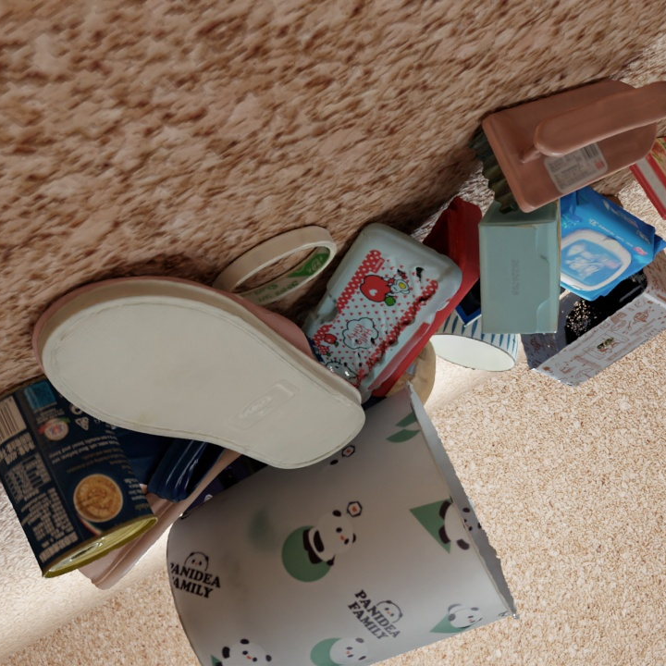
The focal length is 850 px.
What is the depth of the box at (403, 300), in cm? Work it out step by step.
Edges: (462, 198), (331, 371)
Actual size across the line of sight ≈ 17.2 cm
Apparent size = √((462 − 331)² + (371 − 198)²) = 217 px
Distance from the camera = focal length × actual size / apparent size = 850 × 17.2 / 217 = 67.4 cm
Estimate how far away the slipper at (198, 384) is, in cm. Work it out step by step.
Edges: (35, 328), (363, 411)
Actual size across the line of sight ≈ 21.7 cm
Apparent size = √((363 − 35)² + (411 − 328)²) = 338 px
Distance from the camera = focal length × actual size / apparent size = 850 × 21.7 / 338 = 54.6 cm
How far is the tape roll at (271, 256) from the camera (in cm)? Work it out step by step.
Edges: (224, 291), (327, 230)
Actual size across the line of sight ≈ 7.8 cm
Apparent size = √((327 − 224)² + (291 − 230)²) = 120 px
Distance from the camera = focal length × actual size / apparent size = 850 × 7.8 / 120 = 55.2 cm
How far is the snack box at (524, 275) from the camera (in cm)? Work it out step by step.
Edges: (519, 210), (519, 333)
Actual size across the line of sight ≈ 8.9 cm
Apparent size = 333 − 210 = 123 px
Distance from the camera = focal length × actual size / apparent size = 850 × 8.9 / 123 = 61.5 cm
